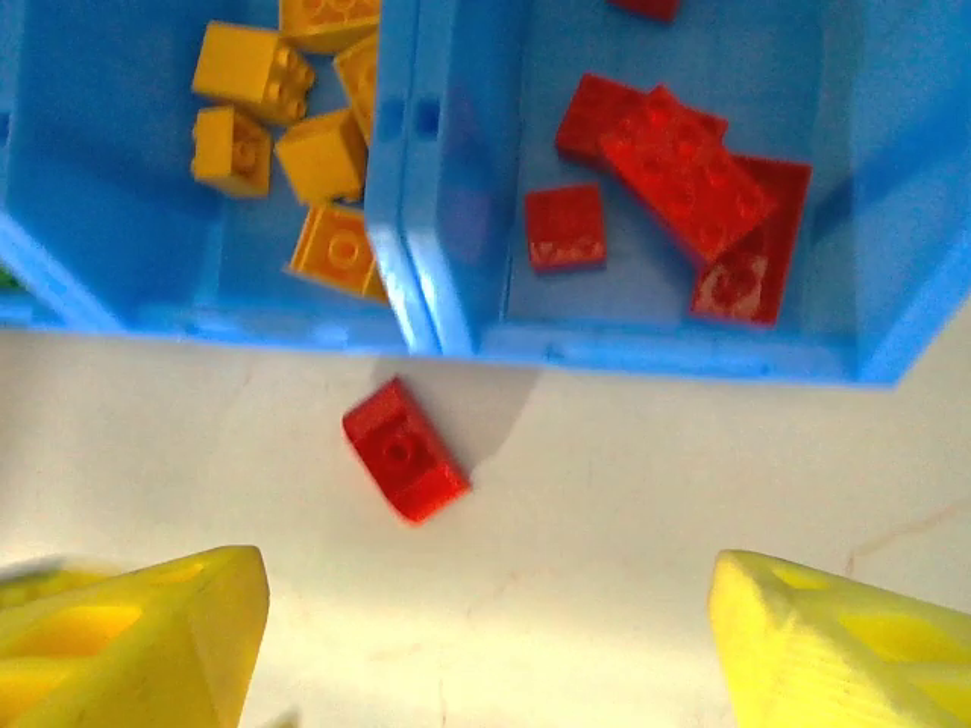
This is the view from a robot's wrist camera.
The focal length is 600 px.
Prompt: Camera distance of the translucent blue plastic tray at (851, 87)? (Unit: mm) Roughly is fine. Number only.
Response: 208

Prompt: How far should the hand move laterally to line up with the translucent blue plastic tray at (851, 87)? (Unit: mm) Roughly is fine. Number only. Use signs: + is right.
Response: 127

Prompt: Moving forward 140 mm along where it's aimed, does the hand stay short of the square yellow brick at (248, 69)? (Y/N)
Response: Y

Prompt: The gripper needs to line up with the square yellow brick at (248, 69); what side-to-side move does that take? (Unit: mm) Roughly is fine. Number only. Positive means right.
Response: -110

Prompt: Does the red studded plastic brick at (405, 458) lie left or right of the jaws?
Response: left

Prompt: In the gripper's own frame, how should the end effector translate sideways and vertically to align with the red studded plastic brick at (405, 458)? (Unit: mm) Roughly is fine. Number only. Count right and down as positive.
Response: -37, 83

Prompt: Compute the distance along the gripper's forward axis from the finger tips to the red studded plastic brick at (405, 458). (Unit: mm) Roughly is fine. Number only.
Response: 147

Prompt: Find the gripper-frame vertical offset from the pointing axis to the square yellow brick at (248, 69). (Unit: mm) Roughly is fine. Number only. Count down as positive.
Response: -71

